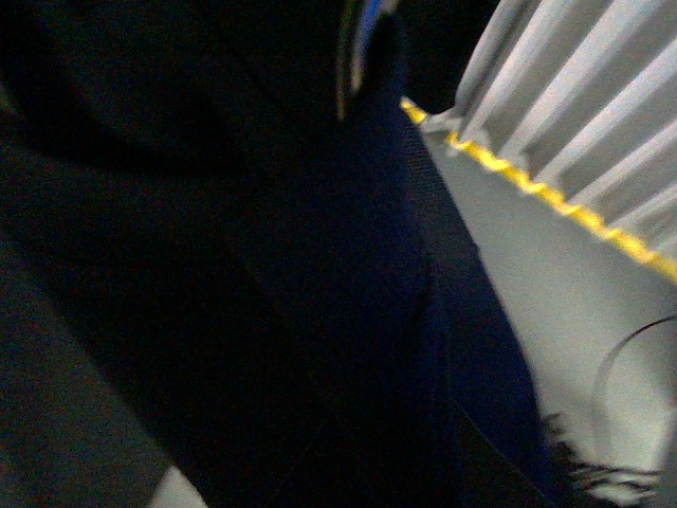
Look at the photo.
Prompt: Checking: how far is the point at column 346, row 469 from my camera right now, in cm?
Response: ~5.9 cm

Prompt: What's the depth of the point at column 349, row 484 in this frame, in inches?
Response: ~2.2 in

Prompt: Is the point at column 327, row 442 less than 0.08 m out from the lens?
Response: yes

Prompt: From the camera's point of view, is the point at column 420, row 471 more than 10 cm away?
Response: no

